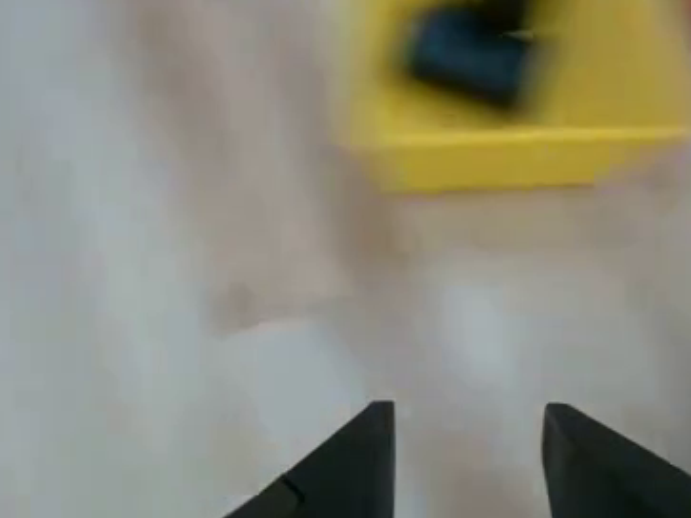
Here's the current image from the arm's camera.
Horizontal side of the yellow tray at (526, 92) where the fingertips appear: left
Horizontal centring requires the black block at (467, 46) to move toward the left.
